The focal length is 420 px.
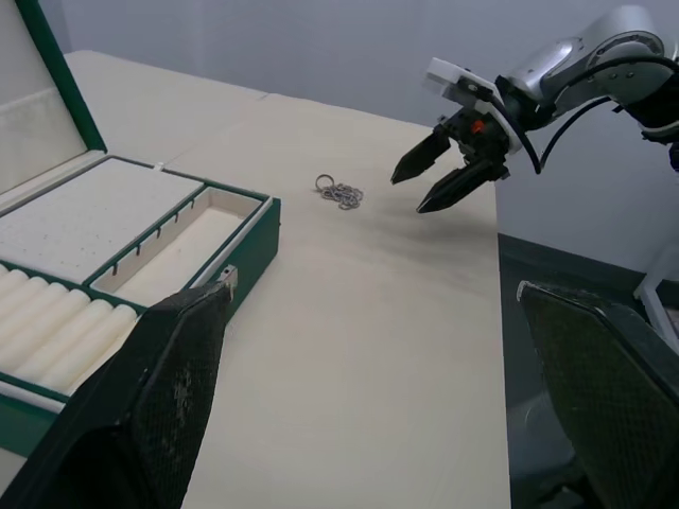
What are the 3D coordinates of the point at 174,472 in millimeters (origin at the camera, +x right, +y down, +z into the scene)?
(-26, 35, 66)

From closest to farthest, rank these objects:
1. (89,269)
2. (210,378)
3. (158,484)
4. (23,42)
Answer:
1. (158,484)
2. (210,378)
3. (89,269)
4. (23,42)

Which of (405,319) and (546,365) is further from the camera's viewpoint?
(405,319)

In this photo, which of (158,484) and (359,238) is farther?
(359,238)

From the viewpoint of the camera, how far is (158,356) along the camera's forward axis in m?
0.064

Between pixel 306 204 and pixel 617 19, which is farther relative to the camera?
pixel 306 204

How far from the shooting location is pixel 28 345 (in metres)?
0.220

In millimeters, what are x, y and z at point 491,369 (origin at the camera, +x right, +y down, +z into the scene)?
(114, 86, 308)

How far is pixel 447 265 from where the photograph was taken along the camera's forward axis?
15.67 inches

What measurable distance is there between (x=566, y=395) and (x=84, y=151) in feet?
1.471

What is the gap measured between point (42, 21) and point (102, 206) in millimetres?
166

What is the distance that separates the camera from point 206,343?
0.083 metres

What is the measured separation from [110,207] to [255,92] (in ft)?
1.566

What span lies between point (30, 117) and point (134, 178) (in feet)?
0.325

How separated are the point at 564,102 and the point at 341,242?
9.11 inches

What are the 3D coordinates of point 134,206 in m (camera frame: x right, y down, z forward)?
(-0.164, -0.038, 0.334)

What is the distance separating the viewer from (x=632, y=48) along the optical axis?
1.010 feet

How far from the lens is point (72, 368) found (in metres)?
0.215

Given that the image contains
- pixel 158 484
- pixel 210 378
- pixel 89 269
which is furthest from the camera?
pixel 89 269

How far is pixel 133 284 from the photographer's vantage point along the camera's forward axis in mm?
285

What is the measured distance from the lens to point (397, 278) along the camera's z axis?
377mm

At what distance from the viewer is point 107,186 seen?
0.353 m

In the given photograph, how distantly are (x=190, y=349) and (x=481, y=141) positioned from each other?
1.094ft
